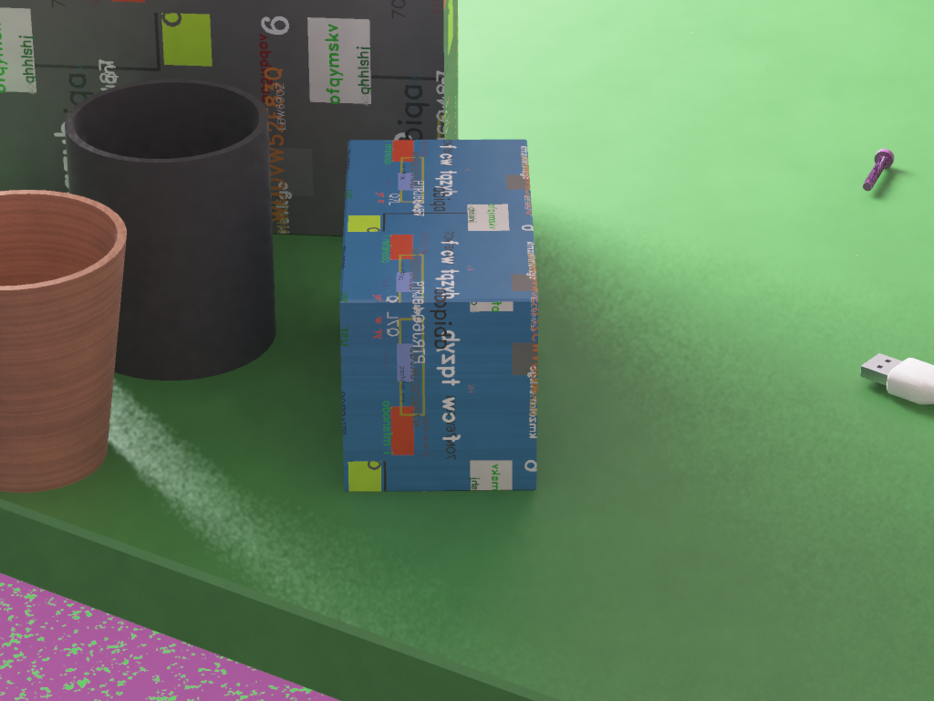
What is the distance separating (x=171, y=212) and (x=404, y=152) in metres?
0.087

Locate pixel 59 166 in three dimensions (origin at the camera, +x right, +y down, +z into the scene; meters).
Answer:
(-0.155, -0.070, 1.172)

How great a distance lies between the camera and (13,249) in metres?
1.030

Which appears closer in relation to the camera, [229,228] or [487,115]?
[229,228]

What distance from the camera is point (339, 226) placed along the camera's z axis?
1.173 meters

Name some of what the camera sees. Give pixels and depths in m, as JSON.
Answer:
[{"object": "bolt", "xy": [881, 163], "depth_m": 1.220}, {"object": "box", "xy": [439, 317], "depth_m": 0.979}]

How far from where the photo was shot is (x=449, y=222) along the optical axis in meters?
1.025

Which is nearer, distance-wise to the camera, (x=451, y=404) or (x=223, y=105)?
(x=451, y=404)

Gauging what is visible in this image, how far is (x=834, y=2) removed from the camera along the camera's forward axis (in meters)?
1.383

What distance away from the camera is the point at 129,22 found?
3.742 ft

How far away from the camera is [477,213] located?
1031 millimetres

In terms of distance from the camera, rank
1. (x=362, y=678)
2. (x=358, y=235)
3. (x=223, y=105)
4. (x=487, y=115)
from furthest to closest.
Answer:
(x=487, y=115) → (x=223, y=105) → (x=358, y=235) → (x=362, y=678)

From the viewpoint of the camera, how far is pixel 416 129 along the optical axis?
3.776 feet

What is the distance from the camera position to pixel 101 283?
98.1cm

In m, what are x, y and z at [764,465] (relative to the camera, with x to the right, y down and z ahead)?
(0.099, 0.038, 1.025)

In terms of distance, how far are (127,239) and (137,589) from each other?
13.3 centimetres

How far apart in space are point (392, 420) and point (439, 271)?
5.1cm

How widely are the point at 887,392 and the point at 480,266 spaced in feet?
0.539
